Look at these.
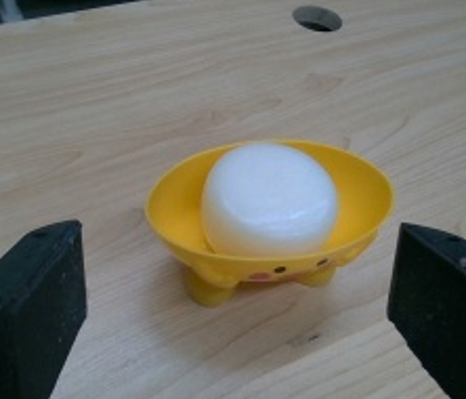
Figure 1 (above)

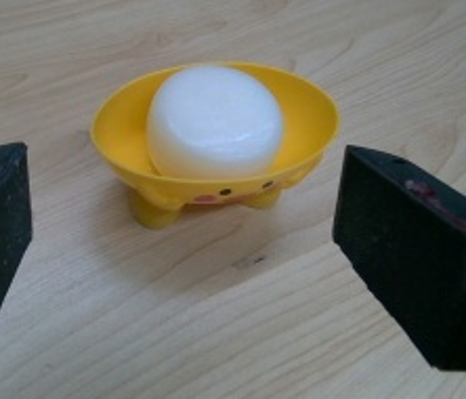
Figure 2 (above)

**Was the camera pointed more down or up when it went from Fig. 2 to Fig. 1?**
up

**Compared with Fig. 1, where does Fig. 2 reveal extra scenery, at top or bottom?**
bottom

